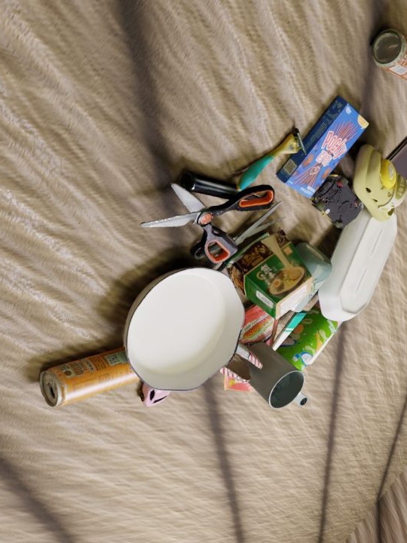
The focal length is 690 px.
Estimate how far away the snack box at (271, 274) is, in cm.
115.0
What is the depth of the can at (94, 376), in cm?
104.5
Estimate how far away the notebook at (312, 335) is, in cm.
153.7
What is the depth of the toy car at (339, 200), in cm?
120.6
